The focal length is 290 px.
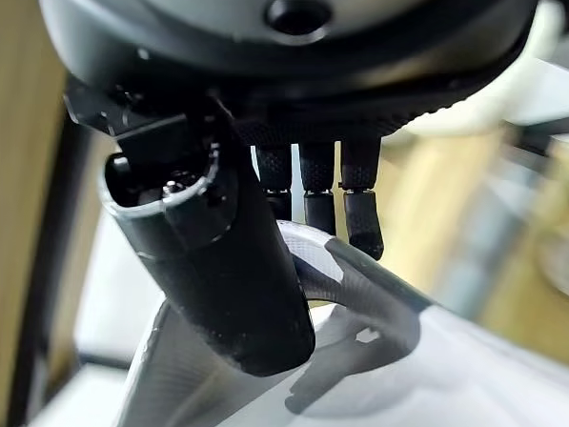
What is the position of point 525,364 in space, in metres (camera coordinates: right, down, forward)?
(0.052, 0.033, 0.061)

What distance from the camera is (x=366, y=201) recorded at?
147 millimetres

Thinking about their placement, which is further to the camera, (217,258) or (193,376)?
(193,376)

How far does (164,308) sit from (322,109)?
6.8 cm

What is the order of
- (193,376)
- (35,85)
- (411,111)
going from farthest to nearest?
(35,85) → (193,376) → (411,111)

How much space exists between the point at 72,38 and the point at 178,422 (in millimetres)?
102

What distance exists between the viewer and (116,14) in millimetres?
42

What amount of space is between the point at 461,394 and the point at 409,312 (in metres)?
0.02

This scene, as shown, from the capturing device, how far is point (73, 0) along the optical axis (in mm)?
43

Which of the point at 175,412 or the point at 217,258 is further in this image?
the point at 175,412

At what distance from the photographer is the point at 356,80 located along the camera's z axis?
2.17 inches

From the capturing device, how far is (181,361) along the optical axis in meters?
0.09

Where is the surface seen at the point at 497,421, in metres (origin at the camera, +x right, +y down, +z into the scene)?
(0.051, 0.050, 0.067)

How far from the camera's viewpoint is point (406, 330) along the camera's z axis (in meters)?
0.08

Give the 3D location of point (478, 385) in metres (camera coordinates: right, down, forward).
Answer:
(0.046, 0.040, 0.067)

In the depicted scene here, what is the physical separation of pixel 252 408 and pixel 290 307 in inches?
1.73

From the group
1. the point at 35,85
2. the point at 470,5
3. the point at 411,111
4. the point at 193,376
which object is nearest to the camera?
the point at 470,5

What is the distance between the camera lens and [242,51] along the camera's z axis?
4.9cm

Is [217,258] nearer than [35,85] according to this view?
Yes

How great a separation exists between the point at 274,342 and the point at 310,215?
0.08 meters

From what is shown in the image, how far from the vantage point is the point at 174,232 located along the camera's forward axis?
2.20 inches

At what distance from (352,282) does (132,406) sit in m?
0.07

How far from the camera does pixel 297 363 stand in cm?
9.0
